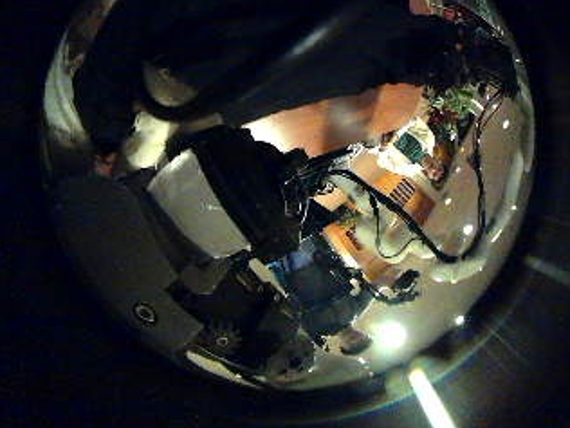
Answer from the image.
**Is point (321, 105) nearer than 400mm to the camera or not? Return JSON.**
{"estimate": true}

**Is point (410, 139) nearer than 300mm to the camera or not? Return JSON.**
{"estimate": false}

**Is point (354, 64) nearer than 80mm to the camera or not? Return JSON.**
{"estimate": false}

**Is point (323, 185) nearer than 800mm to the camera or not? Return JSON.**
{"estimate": true}

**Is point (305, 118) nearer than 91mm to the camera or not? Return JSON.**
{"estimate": false}

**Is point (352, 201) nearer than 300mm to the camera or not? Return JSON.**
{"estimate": false}

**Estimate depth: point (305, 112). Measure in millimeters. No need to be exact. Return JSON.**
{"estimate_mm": 186}

